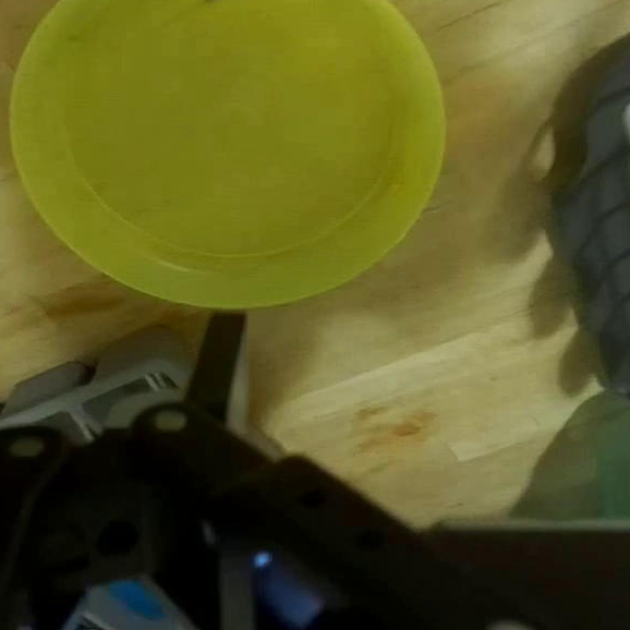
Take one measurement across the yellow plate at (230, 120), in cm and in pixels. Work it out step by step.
Actual size ≈ 18.2 cm
Opposite edges: (10, 123), (445, 123)
Size in pixels = 445 − 10 = 435 px
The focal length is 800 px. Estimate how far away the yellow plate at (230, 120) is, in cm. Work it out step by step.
Depth = focal length × actual size / size in pixels = 800 × 18.2 / 435 = 33.5 cm
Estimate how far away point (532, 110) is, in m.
0.366
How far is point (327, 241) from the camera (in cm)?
39.9
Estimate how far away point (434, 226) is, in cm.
40.6
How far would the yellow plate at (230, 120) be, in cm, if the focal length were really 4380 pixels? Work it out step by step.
Depth = focal length × actual size / size in pixels = 4380 × 18.2 / 435 = 183.3 cm
